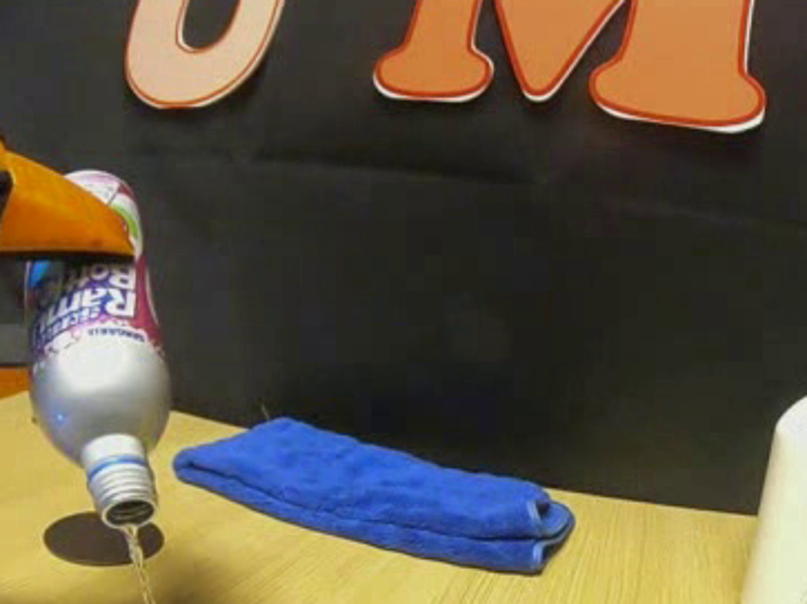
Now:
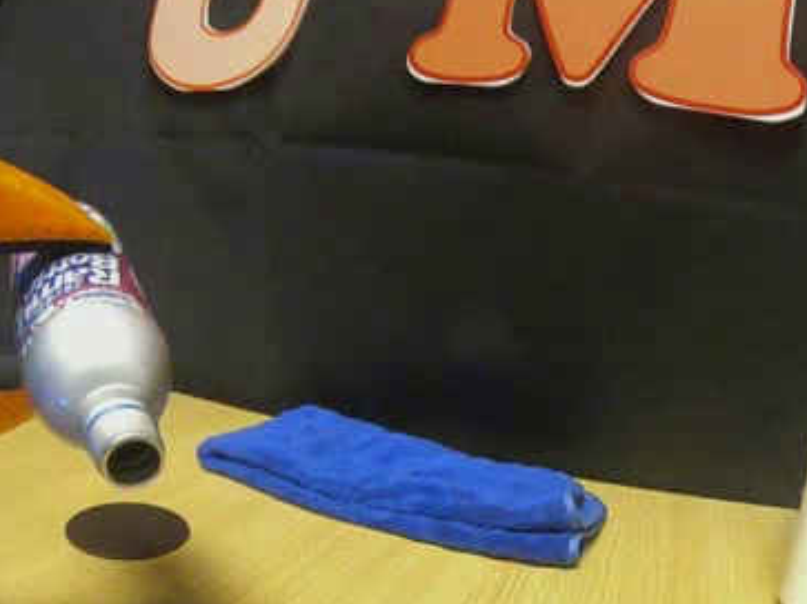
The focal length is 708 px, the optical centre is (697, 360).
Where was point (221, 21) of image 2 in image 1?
[195, 38]
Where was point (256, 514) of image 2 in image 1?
[229, 522]
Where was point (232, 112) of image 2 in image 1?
[207, 128]
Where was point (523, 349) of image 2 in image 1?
[489, 360]
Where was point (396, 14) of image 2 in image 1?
[363, 30]
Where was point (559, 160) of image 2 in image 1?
[521, 174]
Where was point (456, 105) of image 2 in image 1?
[422, 120]
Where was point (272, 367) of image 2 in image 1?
[245, 379]
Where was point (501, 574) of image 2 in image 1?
[465, 580]
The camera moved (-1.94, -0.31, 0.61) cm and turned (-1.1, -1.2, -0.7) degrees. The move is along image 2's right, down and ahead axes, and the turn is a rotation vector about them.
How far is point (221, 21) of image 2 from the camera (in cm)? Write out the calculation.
Match in image 1: (195, 38)
Lens distortion: too large to triangulate
Estimated depth ≈ 52.9 cm
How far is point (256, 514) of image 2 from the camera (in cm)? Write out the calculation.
Match in image 1: (229, 522)
Lens distortion: too large to triangulate
Estimated depth ≈ 46.1 cm
